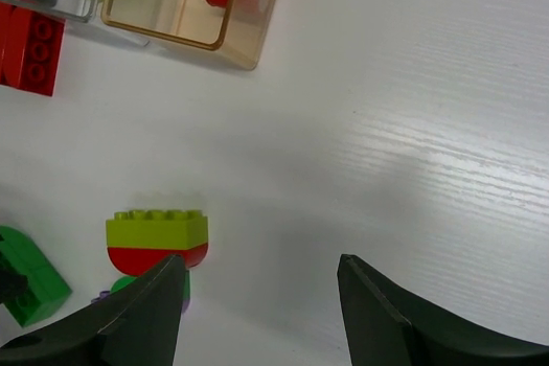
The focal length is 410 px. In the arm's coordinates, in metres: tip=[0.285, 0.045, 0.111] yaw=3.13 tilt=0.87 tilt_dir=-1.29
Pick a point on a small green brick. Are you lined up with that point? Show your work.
Small green brick: at (178, 230)
Spot straight below the gripper: (324, 231)
Offset right in the image ≈ -0.090 m
Offset up in the image ≈ 0.001 m
Image right, in the arm's axes = (cos(yaw), sin(yaw)) = (cos(3.13), sin(3.13)) = (-1.000, 0.012)
Image up, in the arm's axes = (-sin(yaw), cos(yaw)) = (-0.012, -1.000)
Move = offset right × image right + offset up × image up = -0.090 × (-1.000, 0.012) + 0.001 × (-0.012, -1.000) = (0.090, -0.002) m
Target = tip + move = (0.285, 0.045) + (0.090, -0.002) = (0.375, 0.043) m
Distance to move = √(0.090² + (-0.002)²) = 0.090 m
Lined up (within 0.02 m)? 0.090 ≥ 0.02, so no
